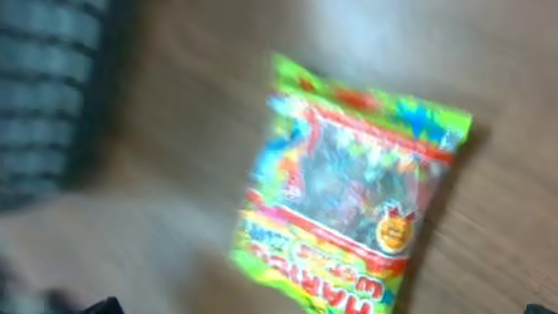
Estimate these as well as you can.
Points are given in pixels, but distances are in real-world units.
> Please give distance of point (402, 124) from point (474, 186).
roughly 6.0 centimetres
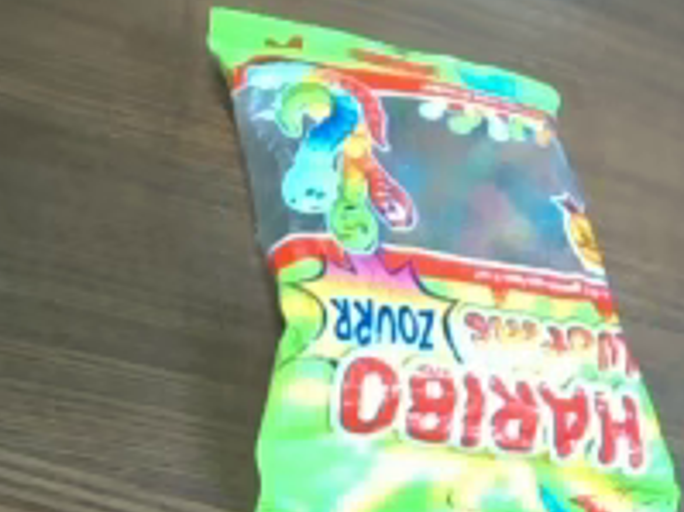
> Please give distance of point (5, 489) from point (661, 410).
roughly 23.2 centimetres
